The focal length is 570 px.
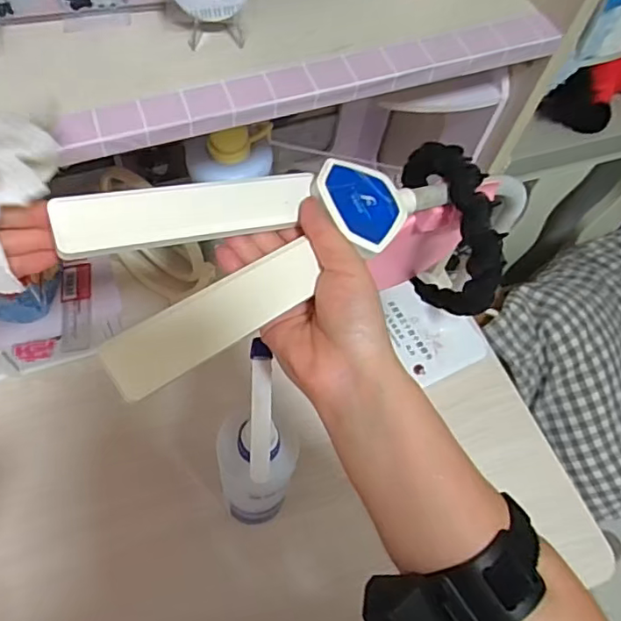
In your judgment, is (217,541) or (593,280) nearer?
(217,541)

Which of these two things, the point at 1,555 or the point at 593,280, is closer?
the point at 1,555

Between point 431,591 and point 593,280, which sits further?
point 593,280

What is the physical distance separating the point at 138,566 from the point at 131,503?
0.198ft

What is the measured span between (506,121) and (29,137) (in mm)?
413

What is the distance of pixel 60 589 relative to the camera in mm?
527

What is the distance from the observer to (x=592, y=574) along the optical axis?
0.613 metres

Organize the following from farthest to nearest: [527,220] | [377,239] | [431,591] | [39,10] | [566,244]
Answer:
1. [566,244]
2. [527,220]
3. [39,10]
4. [377,239]
5. [431,591]

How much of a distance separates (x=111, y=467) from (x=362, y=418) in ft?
1.216

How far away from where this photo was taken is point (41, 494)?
0.557m

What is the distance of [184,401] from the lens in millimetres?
604

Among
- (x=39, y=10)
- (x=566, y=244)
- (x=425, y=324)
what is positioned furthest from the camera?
(x=566, y=244)

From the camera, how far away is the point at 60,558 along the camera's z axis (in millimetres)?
537

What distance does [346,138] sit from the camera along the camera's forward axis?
0.779 m

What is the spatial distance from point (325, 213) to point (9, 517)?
1.479ft

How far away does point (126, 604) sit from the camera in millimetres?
540

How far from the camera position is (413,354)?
666mm

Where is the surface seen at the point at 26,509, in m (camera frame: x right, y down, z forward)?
(-0.286, 0.200, 0.548)

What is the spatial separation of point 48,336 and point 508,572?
1.535ft

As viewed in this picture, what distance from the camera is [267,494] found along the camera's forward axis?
1.453 ft

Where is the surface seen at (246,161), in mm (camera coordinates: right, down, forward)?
(-62, -141, 536)

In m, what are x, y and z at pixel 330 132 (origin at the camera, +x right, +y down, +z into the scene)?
(0.023, -0.231, 0.751)

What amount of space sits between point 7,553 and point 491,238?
51.8 cm
